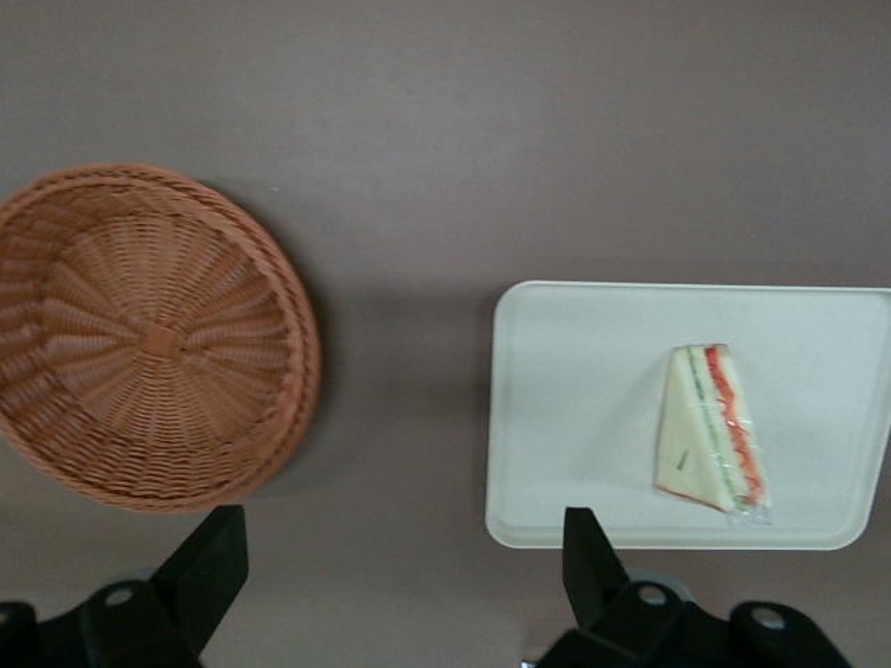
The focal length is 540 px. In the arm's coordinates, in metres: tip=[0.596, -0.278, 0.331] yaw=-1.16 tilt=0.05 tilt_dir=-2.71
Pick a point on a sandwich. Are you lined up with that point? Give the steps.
Sandwich: at (713, 444)
Spot straight below the gripper: (433, 320)
Gap right in the image ≈ 0.228 m
Gap up in the image ≈ -0.092 m
Image right, in the arm's axes = (cos(yaw), sin(yaw)) = (cos(-1.16), sin(-1.16)) = (0.399, -0.917)
Image up, in the arm's axes = (-sin(yaw), cos(yaw)) = (0.917, 0.399)
Move = gap right * image right + gap up * image up = 0.228 * (0.399, -0.917) + (-0.092) * (0.917, 0.399) = (0.007, -0.246) m
New position = tip + move = (0.596, -0.278) + (0.007, -0.246) = (0.603, -0.524) m
Distance to move = sqrt(0.007^2 + (-0.246)^2) = 0.246 m
Lined up (within 0.02 m)? 0.246 >= 0.02, so no
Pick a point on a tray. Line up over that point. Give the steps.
Tray: at (570, 419)
Spot straight below the gripper: (433, 320)
Gap right in the image ≈ 0.127 m
Gap up in the image ≈ -0.097 m
Image right, in the arm's axes = (cos(yaw), sin(yaw)) = (cos(-1.16), sin(-1.16)) = (0.399, -0.917)
Image up, in the arm's axes = (-sin(yaw), cos(yaw)) = (0.917, 0.399)
Move = gap right * image right + gap up * image up = 0.127 * (0.399, -0.917) + (-0.097) * (0.917, 0.399) = (-0.038, -0.155) m
New position = tip + move = (0.596, -0.278) + (-0.038, -0.155) = (0.558, -0.433) m
Distance to move = sqrt((-0.038)^2 + (-0.155)^2) = 0.160 m
Lined up to begin with (within 0.02 m)? 0.160 >= 0.02, so no
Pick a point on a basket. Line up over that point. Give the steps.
Basket: at (141, 334)
Spot straight below the gripper: (433, 320)
Gap right in the image ≈ -0.259 m
Gap up in the image ≈ -0.009 m
Image right, in the arm's axes = (cos(yaw), sin(yaw)) = (cos(-1.16), sin(-1.16)) = (0.399, -0.917)
Image up, in the arm's axes = (-sin(yaw), cos(yaw)) = (0.917, 0.399)
Move = gap right * image right + gap up * image up = -0.259 * (0.399, -0.917) + (-0.009) * (0.917, 0.399) = (-0.112, 0.234) m
New position = tip + move = (0.596, -0.278) + (-0.112, 0.234) = (0.484, -0.044) m
Distance to move = sqrt((-0.112)^2 + 0.234^2) = 0.259 m
Lined up to begin with (within 0.02 m)? 0.259 >= 0.02, so no
